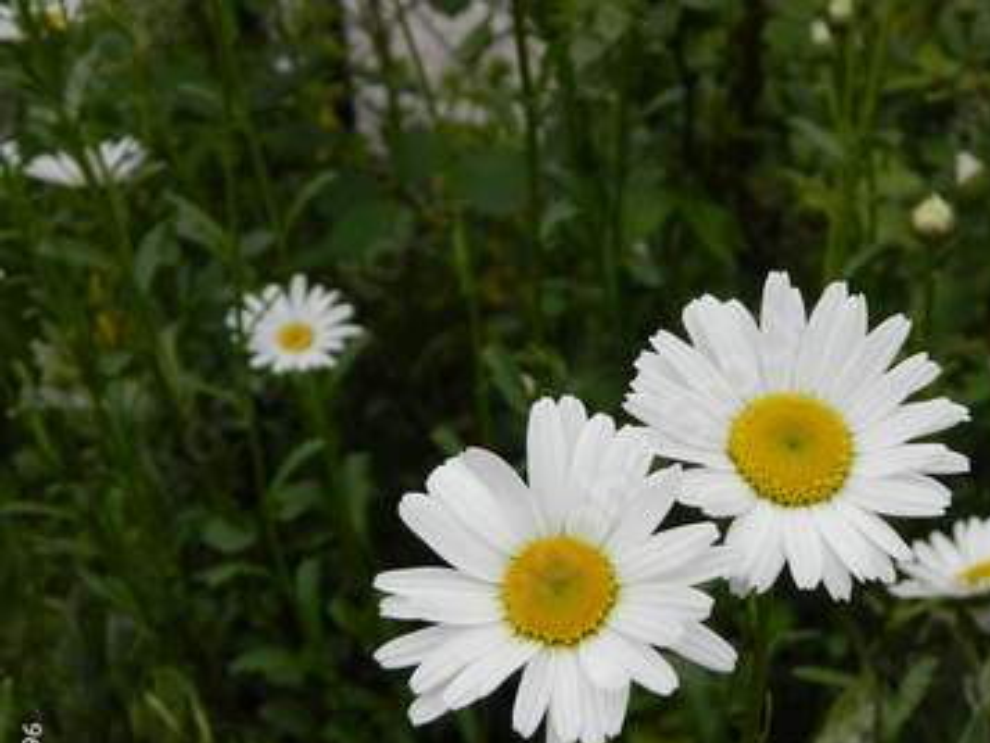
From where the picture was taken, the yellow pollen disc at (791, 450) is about 295 mm away.
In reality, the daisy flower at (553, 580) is 46 mm wide.
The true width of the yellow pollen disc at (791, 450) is 17 mm.
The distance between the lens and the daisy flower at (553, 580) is 284 mm.
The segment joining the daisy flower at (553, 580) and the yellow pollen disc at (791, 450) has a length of 39 mm.
